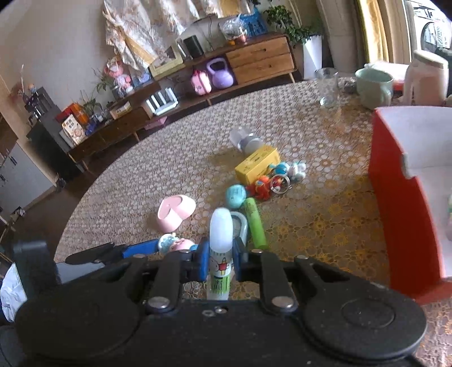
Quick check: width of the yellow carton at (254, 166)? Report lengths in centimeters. 3.7 centimeters
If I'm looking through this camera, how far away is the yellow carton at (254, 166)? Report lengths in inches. 12.5 inches
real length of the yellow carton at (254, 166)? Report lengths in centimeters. 7.9 centimeters
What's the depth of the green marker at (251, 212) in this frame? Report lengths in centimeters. 28.2 centimeters
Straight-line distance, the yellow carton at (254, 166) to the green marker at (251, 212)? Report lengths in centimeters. 7.5 centimeters
